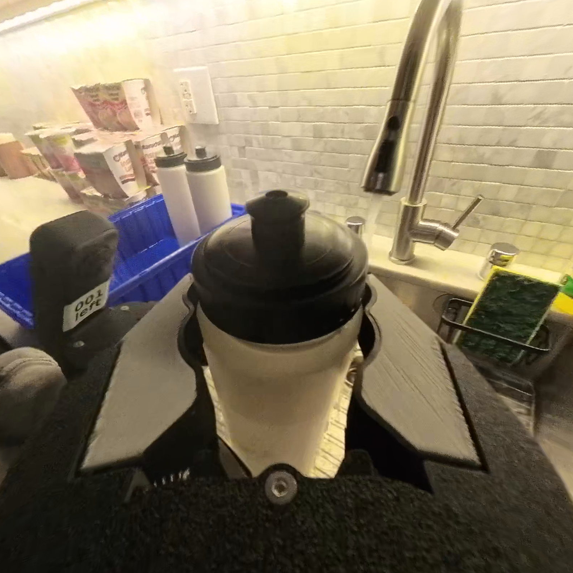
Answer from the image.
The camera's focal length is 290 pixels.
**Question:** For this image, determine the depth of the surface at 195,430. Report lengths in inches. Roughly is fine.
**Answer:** 3 inches.

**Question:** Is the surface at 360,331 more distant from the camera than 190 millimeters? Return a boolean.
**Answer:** False

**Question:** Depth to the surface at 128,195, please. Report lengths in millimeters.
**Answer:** 710 millimeters.

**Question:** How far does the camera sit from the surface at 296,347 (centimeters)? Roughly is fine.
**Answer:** 9 centimeters.

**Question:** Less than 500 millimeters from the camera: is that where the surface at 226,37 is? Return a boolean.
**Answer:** False

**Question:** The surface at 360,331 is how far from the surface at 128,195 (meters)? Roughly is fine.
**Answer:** 0.77 meters.

